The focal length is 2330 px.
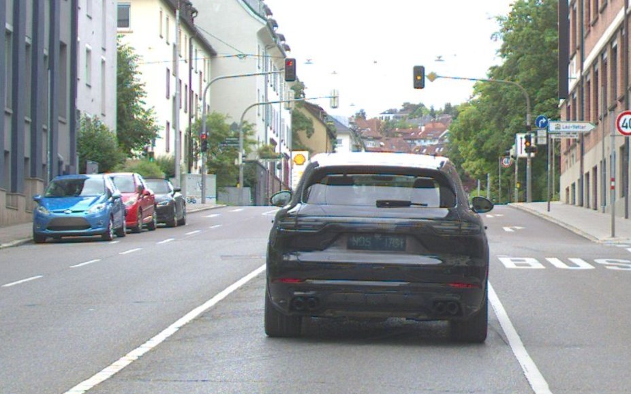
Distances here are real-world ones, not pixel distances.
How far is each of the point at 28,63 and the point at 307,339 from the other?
42839 millimetres

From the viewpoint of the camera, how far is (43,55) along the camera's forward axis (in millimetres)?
62654

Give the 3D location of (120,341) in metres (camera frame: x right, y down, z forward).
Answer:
(-1.70, 1.26, 20.58)

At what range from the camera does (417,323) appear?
1965 cm

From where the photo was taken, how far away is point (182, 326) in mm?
22051

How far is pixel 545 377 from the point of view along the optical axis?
17457mm

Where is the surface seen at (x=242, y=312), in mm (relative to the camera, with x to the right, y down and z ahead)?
(-760, 1195, 24368)

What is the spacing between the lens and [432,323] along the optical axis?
19777 millimetres

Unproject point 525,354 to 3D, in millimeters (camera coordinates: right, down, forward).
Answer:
(1781, 1331, 19826)

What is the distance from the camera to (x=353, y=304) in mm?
19549

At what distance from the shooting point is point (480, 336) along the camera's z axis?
20043 mm

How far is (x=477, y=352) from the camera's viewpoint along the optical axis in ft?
65.6

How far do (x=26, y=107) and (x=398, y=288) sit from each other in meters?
41.5

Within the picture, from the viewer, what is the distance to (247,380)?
16.9 meters
